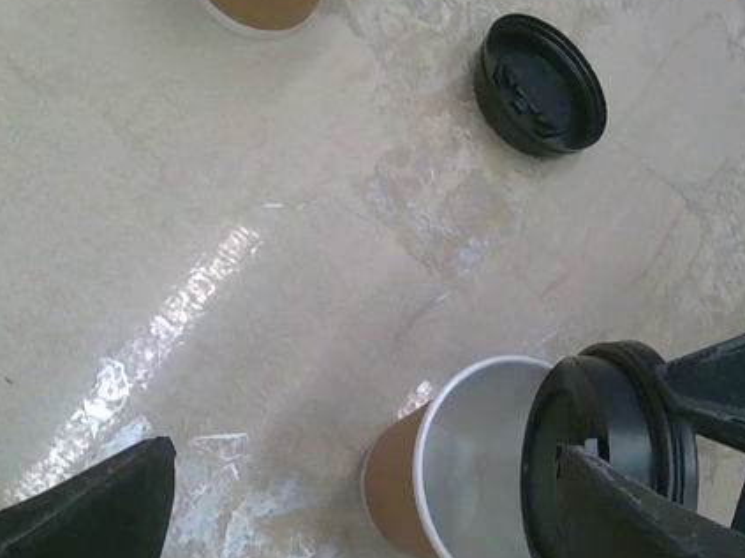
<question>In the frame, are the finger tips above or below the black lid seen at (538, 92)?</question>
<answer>below</answer>
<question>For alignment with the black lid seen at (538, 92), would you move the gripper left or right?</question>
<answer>right</answer>
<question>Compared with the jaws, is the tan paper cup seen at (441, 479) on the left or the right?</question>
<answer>right</answer>
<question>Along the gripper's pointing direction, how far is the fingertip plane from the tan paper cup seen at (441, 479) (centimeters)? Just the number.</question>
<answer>9.6</answer>
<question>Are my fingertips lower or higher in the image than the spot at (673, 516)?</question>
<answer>higher</answer>
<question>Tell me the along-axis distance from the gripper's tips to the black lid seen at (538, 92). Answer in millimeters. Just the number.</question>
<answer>312</answer>
